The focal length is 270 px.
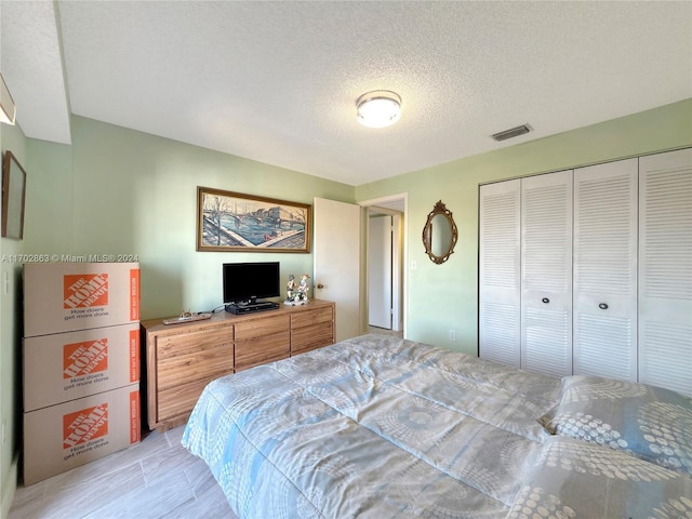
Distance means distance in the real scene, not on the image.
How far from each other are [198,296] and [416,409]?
7.60 feet

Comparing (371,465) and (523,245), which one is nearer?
(371,465)

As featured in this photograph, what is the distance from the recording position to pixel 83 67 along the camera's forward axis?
157 cm

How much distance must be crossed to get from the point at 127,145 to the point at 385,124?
218 cm

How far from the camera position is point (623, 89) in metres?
1.78

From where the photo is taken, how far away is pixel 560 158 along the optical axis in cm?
242

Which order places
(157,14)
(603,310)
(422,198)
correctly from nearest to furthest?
(157,14) < (603,310) < (422,198)

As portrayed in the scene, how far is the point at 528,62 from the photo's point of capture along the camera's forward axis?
1529 millimetres

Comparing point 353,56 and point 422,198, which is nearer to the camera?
point 353,56

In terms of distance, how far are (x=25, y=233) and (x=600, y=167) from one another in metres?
4.42

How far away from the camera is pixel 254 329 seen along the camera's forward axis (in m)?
2.55

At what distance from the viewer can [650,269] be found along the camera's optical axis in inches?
80.4

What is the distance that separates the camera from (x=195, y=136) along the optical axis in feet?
8.09

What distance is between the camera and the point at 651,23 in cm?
128

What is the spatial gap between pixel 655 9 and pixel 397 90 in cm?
120

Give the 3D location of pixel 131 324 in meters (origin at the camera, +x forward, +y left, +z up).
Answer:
(1.93, 1.53, -0.47)

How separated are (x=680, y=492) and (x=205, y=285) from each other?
10.0 feet

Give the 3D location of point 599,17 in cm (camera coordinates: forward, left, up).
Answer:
(125, -118, 112)

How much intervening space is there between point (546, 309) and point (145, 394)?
11.6 feet

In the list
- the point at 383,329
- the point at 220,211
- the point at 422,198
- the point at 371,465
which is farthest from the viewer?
the point at 383,329

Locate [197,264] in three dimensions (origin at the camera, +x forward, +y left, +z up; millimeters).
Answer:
(2670, 1474, -48)

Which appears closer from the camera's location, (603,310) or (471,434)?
(471,434)

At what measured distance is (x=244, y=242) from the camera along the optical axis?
3000 millimetres
